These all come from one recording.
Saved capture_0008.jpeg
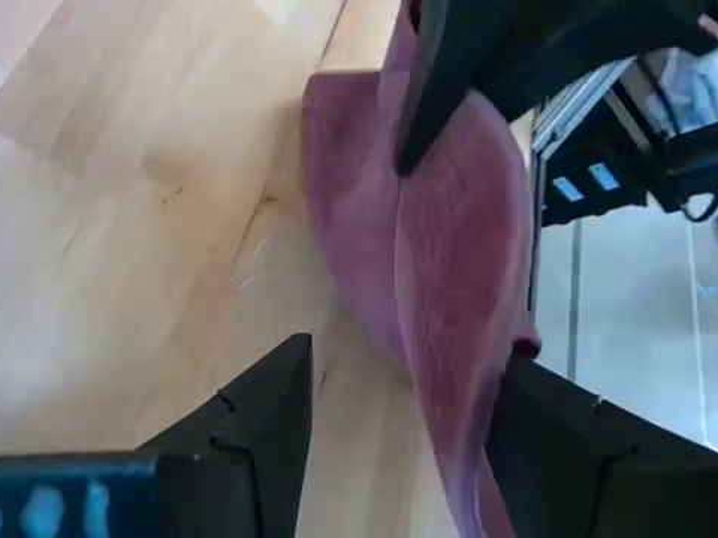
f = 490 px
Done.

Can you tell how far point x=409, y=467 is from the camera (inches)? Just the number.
8.7

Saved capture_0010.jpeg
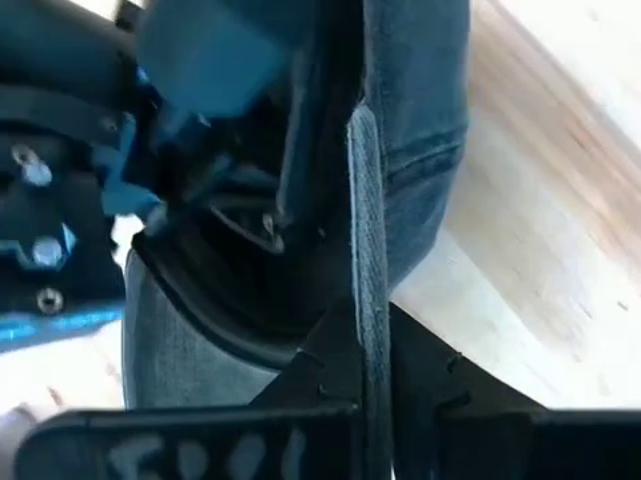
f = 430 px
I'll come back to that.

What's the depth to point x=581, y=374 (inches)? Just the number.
7.3

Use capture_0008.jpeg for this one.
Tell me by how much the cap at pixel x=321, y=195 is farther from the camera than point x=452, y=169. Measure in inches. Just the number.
3.0

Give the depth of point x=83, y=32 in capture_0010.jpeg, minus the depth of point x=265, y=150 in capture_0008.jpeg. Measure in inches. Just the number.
-2.8

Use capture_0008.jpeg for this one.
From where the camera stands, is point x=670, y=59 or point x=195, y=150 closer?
point x=195, y=150

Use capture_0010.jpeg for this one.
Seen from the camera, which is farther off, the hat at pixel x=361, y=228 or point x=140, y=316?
point x=140, y=316

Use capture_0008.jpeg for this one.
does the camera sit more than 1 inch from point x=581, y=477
Yes.

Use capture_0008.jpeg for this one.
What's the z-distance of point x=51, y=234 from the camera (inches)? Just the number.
5.6

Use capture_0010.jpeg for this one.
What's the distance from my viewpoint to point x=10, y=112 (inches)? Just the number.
4.7

